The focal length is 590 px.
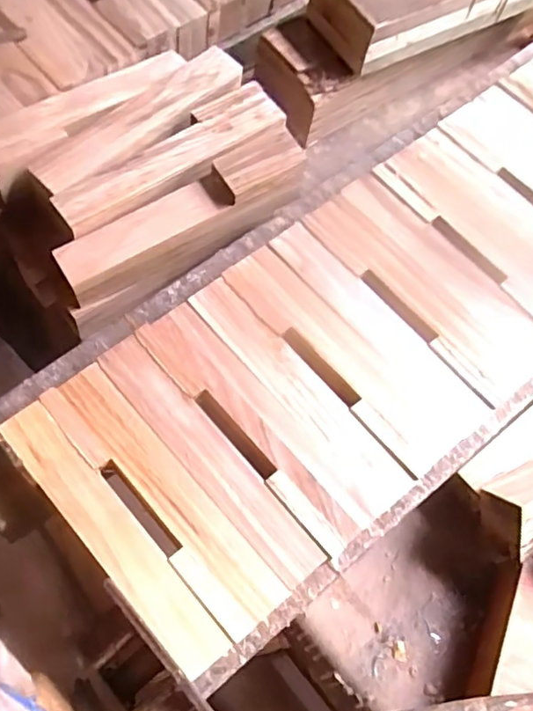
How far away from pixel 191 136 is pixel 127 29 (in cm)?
15.9

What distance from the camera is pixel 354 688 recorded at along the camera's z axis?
48.9 cm

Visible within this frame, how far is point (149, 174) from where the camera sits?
1.952 feet

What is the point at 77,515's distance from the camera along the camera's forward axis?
0.437 meters

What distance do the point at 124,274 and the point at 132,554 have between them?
0.276 metres

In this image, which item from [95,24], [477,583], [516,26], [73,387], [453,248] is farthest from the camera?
[516,26]

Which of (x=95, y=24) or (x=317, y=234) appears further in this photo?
(x=95, y=24)

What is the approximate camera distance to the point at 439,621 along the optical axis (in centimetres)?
52.1

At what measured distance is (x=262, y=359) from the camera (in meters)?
0.516

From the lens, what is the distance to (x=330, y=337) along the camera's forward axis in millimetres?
542

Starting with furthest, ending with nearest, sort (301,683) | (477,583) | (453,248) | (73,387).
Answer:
(301,683)
(453,248)
(477,583)
(73,387)

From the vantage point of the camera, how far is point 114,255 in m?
0.561

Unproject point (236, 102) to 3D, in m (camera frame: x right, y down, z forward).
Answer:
(-0.035, -0.252, 0.648)

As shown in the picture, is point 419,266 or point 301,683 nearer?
point 419,266

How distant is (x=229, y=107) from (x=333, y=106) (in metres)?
0.156

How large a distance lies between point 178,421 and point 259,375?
81mm

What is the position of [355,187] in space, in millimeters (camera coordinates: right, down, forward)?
(84, -159, 622)

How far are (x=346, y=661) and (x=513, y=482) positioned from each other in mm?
214

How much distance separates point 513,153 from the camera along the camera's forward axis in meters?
0.662

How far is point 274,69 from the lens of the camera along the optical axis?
0.748 metres

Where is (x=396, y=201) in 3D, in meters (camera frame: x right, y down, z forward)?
(0.123, -0.144, 0.617)

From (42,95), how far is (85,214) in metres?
0.155
